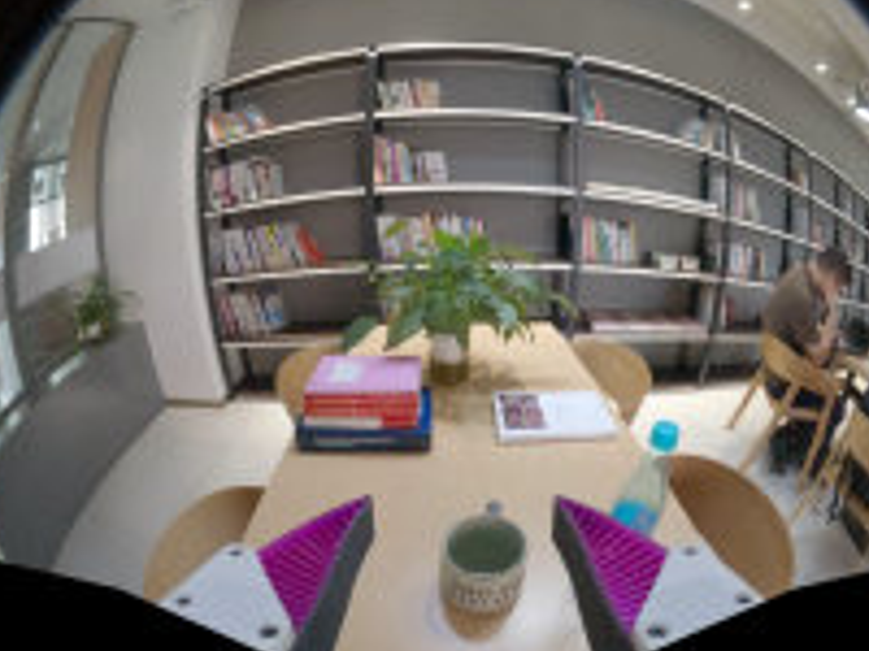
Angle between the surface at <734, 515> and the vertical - 14°
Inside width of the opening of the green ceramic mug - 90 mm
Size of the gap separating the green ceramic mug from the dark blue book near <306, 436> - 252 mm
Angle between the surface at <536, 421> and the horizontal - 2°
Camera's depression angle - 19°
